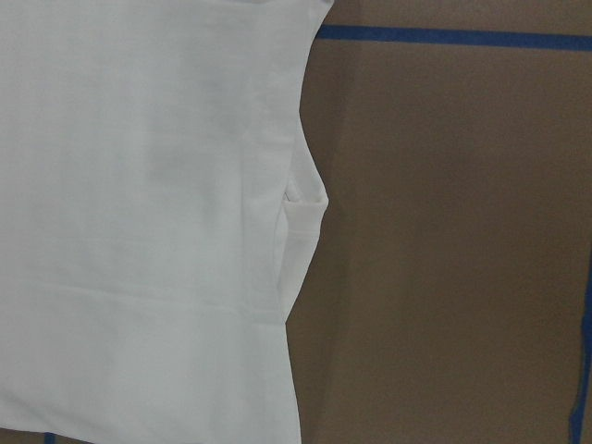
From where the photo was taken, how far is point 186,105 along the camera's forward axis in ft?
1.029

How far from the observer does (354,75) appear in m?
0.306

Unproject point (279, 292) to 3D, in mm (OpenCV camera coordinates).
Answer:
(-13, 52, 311)

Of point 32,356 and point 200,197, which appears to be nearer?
point 200,197

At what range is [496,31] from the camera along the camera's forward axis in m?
0.294

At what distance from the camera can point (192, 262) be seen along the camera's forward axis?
0.317 m

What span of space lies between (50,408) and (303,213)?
0.250m

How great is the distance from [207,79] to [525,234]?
250 mm

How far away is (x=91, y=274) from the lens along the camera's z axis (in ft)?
1.082

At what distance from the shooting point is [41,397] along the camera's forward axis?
0.332 m

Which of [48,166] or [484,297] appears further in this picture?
[48,166]

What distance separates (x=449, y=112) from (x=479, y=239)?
0.091 m

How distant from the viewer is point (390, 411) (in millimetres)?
308

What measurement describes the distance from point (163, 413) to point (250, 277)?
4.89 inches

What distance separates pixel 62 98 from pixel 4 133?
5.6cm

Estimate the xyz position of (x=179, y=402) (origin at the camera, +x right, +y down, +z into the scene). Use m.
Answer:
(-0.088, 0.137, 0.320)

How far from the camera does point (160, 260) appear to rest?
1.052 feet

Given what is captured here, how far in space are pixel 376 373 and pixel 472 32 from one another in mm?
249

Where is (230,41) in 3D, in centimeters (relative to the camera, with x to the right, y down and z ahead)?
(-4.8, -12.9, 30.7)

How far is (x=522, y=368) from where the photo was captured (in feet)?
0.977
